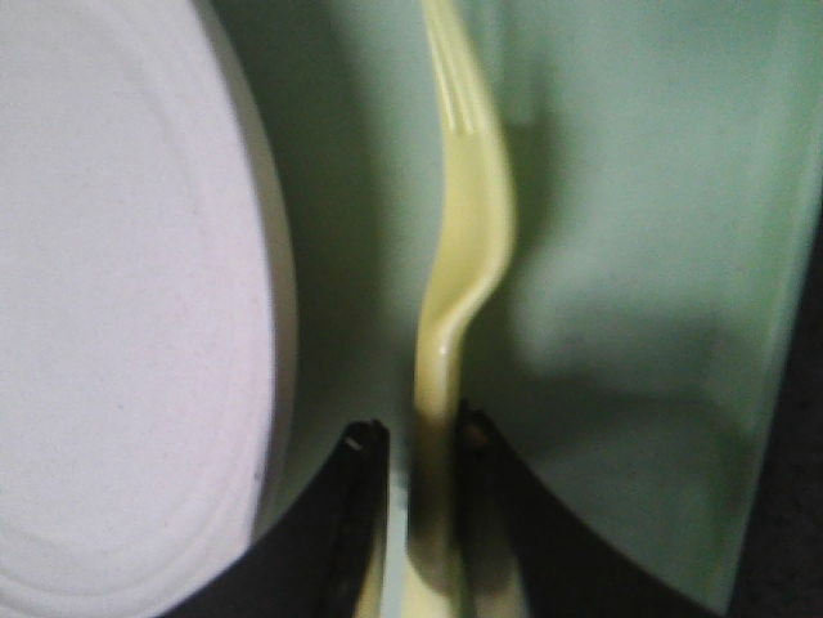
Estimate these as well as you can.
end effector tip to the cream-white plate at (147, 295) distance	8.1 cm
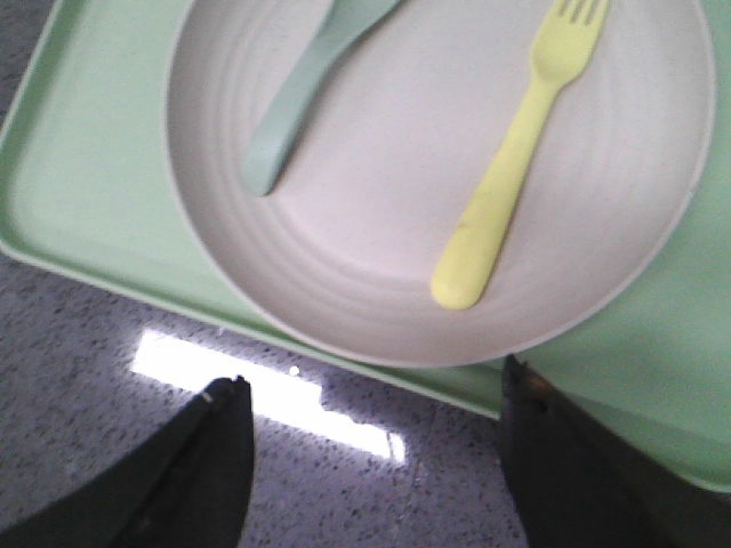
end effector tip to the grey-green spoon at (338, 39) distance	20.0 cm
